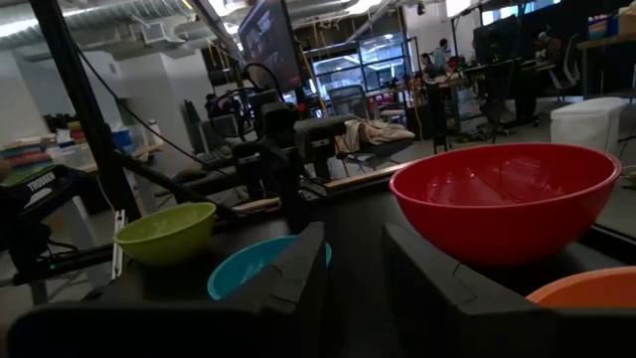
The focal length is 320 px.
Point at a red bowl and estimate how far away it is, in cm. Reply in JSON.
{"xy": [495, 220], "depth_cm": 31.2}
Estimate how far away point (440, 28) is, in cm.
482.0
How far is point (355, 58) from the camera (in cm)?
504.2
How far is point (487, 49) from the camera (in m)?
3.938
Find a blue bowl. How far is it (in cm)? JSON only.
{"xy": [245, 263], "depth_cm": 44.8}
